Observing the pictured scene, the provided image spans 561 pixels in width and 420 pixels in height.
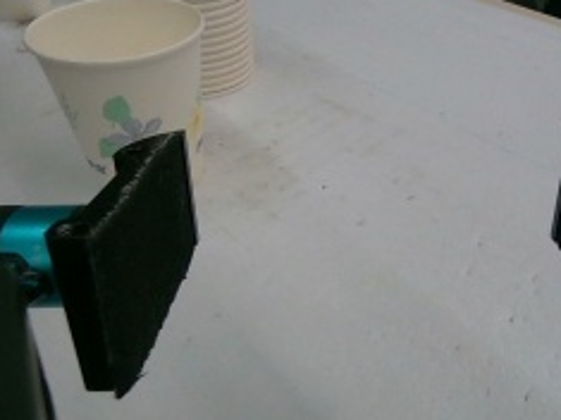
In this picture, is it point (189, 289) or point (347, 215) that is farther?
point (347, 215)

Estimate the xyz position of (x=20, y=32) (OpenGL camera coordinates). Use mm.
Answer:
(-202, 140, -422)

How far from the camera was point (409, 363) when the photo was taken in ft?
0.622

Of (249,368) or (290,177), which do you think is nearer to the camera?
(249,368)

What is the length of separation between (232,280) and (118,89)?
9.3 cm

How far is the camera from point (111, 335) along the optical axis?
0.078m

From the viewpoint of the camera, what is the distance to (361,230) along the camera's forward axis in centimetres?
24.2

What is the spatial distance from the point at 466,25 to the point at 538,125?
0.160 m

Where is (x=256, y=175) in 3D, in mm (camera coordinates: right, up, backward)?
(-12, 18, -275)

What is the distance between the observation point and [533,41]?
0.396m

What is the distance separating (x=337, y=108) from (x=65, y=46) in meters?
0.156

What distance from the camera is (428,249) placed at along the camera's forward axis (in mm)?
232

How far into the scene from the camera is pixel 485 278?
217 mm

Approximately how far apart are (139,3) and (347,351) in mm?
195

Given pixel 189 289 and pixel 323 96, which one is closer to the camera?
pixel 189 289

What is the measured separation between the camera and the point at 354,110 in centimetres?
32.2

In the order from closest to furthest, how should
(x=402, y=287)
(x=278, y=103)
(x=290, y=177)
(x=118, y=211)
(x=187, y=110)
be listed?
(x=118, y=211), (x=402, y=287), (x=187, y=110), (x=290, y=177), (x=278, y=103)

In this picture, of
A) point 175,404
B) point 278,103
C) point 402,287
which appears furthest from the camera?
point 278,103

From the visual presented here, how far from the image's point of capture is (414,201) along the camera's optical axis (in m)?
0.256

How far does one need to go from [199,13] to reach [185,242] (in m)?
0.170

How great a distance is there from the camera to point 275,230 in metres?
0.244

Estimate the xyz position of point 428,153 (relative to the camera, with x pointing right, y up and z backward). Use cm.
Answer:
(8.4, 3.2, -28.6)

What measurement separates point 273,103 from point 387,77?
0.282 ft
